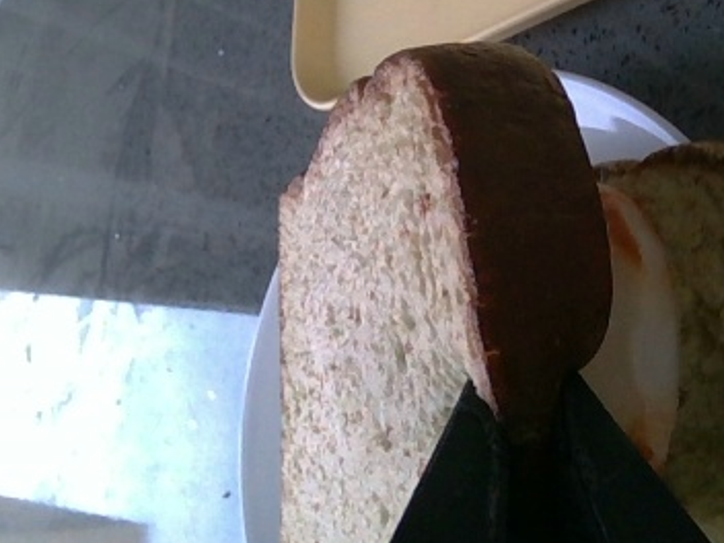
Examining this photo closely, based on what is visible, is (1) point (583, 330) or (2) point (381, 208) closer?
(1) point (583, 330)

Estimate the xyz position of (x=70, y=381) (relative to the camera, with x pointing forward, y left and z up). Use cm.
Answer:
(52.4, 17.4, -6.5)

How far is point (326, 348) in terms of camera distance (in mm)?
166

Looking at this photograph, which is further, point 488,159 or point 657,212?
point 657,212

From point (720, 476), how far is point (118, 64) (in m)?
0.50

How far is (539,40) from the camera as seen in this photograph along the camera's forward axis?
0.814 ft

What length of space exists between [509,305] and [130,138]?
45.7 centimetres

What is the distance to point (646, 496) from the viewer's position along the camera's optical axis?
7.5 centimetres

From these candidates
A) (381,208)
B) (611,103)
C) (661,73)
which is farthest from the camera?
(661,73)

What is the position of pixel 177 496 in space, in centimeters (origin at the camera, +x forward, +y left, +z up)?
(39.4, 8.3, -10.2)

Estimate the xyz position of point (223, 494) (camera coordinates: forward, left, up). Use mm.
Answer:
(361, 57, -93)

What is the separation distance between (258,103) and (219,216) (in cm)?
5.8

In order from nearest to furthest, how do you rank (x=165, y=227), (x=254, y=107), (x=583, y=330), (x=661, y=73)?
(x=583, y=330) < (x=661, y=73) < (x=254, y=107) < (x=165, y=227)

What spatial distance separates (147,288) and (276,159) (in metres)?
0.13

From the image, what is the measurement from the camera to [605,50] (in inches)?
8.89

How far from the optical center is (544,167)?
9.6 cm

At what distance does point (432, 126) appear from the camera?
0.10 m

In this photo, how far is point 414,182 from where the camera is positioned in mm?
109

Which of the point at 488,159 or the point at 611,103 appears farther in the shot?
the point at 611,103

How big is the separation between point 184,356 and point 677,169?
0.31m

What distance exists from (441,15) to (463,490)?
0.24 metres

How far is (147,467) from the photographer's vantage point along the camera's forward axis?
0.42 metres

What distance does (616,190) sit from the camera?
154 mm
